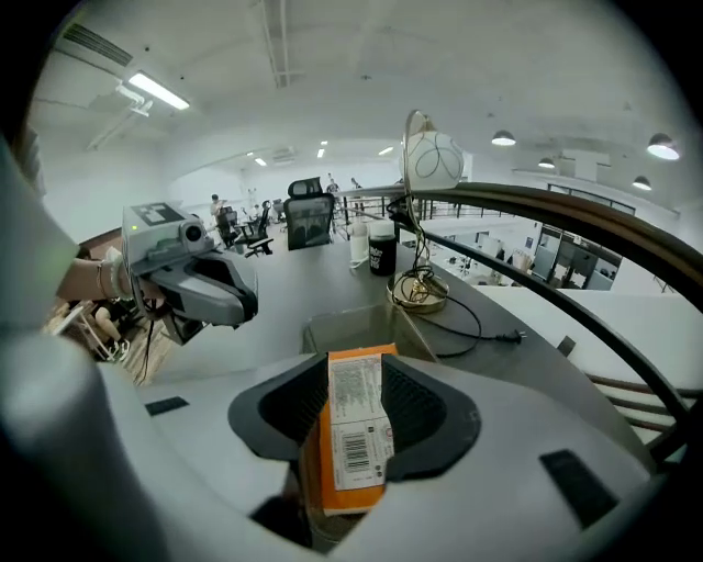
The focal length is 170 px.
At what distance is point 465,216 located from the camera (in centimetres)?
401.1

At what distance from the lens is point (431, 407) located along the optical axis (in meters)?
0.061

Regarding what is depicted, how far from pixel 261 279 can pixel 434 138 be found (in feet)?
2.021

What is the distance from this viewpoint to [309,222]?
1.358m

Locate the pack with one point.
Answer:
(357, 423)

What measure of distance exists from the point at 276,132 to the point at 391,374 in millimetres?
4063

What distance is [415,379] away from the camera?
0.241 ft

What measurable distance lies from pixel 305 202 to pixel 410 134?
49.49 inches

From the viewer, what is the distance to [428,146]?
0.232m

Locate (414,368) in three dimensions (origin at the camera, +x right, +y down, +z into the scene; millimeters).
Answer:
(35, 52, 85)

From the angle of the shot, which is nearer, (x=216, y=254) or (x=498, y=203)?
(x=216, y=254)

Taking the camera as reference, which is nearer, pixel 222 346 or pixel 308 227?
pixel 222 346

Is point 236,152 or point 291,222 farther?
point 236,152

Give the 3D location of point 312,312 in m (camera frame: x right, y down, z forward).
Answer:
(-0.092, 0.079, 0.369)

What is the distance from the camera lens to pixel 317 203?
130.4 centimetres

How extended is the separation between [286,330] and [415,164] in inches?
15.97

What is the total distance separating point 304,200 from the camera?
1.330 m

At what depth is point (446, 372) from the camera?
0.077 metres
